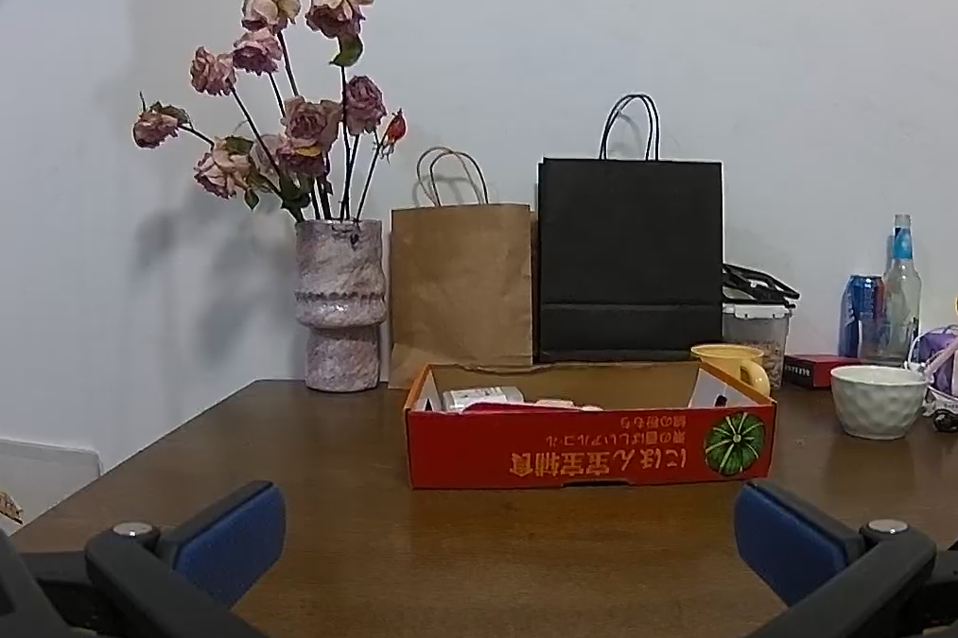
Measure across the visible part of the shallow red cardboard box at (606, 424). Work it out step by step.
Physical size ≈ 32.4 cm
Edge pixels: (407, 427), (774, 423)
Size in the image = √((774 − 407)² + (427 − 423)²) = 367 px
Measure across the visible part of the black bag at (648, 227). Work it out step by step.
Physical size ≈ 25.5 cm
Edge pixels: (538, 227), (722, 227)
Size in the image = 722 − 538 = 184 px
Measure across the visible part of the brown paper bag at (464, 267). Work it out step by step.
Physical size ≈ 20.9 cm
Edge pixels: (390, 267), (531, 267)
Size in the image = 531 − 390 = 141 px
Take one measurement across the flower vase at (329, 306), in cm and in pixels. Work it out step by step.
Physical size ≈ 12.6 cm
Edge pixels: (297, 306), (386, 306)
Size in the image = 386 − 297 = 89 px
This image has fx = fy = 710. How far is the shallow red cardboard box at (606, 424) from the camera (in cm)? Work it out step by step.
Depth = focal length × physical size / size in the image = 710 × 32.4 / 367 = 62.7 cm
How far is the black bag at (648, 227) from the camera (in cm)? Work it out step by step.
Depth = focal length × physical size / size in the image = 710 × 25.5 / 184 = 98.4 cm
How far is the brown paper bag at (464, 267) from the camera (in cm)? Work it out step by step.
Depth = focal length × physical size / size in the image = 710 × 20.9 / 141 = 105.2 cm
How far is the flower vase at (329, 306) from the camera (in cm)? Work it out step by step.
Depth = focal length × physical size / size in the image = 710 × 12.6 / 89 = 100.5 cm
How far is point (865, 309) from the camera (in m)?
1.012
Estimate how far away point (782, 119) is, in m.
1.040
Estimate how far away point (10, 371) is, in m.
1.084
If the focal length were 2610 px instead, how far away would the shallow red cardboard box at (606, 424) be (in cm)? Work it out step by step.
Depth = focal length × physical size / size in the image = 2610 × 32.4 / 367 = 230.4 cm
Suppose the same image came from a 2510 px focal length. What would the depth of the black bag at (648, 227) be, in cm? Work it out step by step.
Depth = focal length × physical size / size in the image = 2510 × 25.5 / 184 = 347.9 cm
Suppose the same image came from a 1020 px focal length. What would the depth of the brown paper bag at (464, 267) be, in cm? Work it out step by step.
Depth = focal length × physical size / size in the image = 1020 × 20.9 / 141 = 151.2 cm
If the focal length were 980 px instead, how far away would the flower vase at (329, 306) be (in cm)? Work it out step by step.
Depth = focal length × physical size / size in the image = 980 × 12.6 / 89 = 138.7 cm
